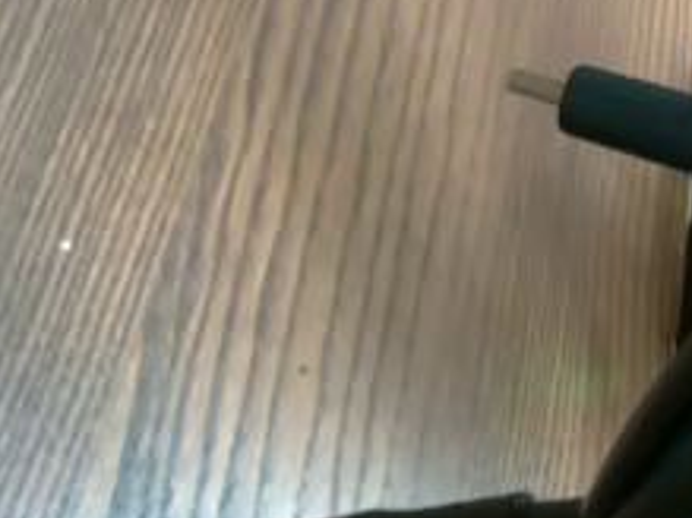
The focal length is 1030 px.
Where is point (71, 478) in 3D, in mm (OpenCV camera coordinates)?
(-53, 44, 221)

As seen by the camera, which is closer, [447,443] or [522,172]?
[447,443]

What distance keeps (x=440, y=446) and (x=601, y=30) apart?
0.186m

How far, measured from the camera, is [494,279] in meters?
0.318

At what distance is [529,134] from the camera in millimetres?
343

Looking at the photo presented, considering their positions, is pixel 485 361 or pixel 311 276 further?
pixel 485 361

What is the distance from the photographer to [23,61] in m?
0.233

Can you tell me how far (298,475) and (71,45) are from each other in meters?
0.110

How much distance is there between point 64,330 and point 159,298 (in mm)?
23

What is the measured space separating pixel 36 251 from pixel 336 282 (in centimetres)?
7.8

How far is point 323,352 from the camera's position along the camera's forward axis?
269 millimetres

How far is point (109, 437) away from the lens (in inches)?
8.98

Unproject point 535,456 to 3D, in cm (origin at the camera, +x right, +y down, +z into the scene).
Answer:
(5.9, 6.2, 31.4)

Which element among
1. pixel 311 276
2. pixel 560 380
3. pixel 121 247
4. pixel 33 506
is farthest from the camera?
pixel 560 380

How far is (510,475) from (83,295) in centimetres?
13.8

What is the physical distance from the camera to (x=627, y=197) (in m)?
0.377

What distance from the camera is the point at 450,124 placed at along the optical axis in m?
0.318

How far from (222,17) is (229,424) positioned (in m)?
0.101

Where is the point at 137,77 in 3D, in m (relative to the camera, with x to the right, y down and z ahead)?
(-0.045, -0.041, 0.250)

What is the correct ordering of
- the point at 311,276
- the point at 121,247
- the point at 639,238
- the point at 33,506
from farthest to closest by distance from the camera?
1. the point at 639,238
2. the point at 311,276
3. the point at 121,247
4. the point at 33,506

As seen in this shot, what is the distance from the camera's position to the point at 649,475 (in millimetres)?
82

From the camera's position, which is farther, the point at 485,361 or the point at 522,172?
the point at 522,172

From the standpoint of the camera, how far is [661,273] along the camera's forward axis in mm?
383
